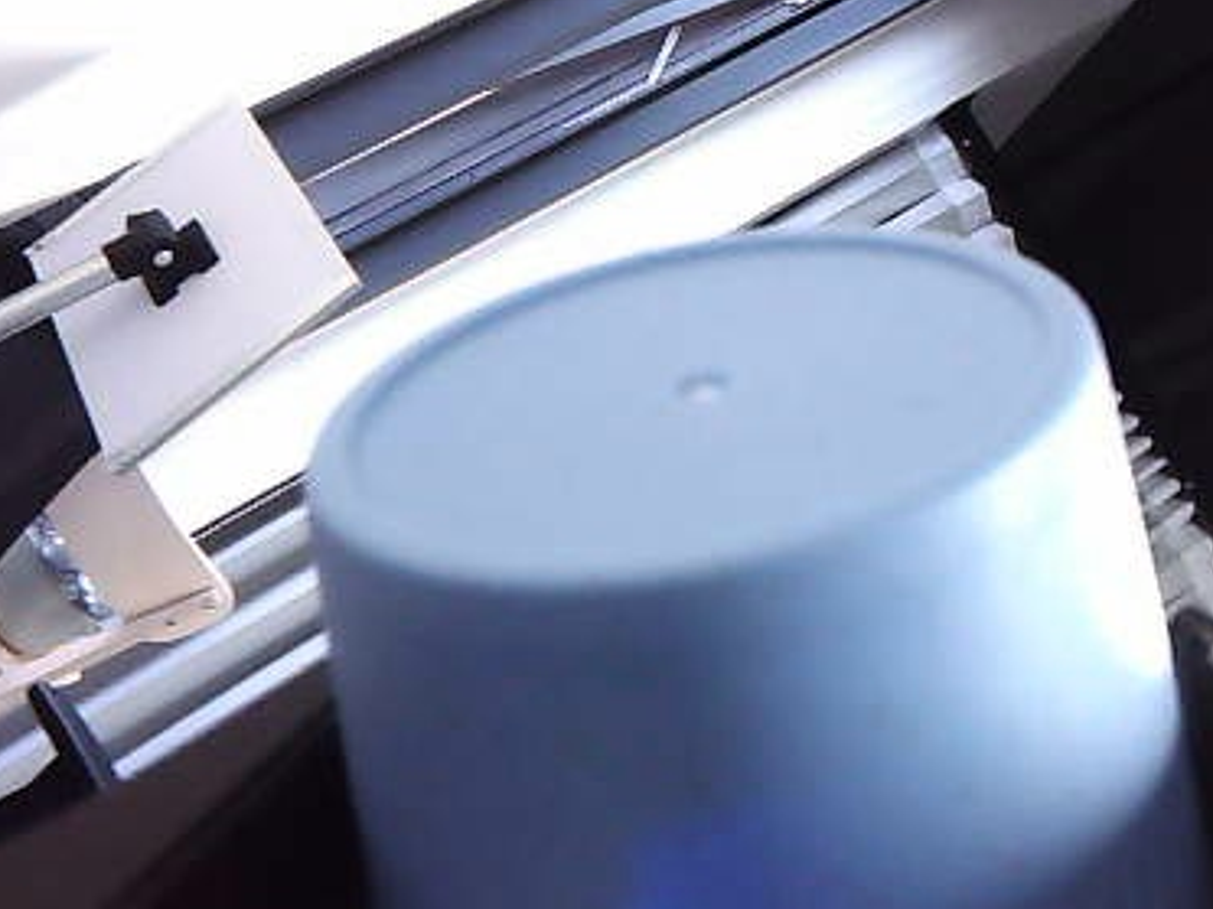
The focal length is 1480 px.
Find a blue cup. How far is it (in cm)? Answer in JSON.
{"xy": [732, 627], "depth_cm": 8.9}
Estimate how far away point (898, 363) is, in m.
0.10
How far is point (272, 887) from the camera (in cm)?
10.5
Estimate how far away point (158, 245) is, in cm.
114.0
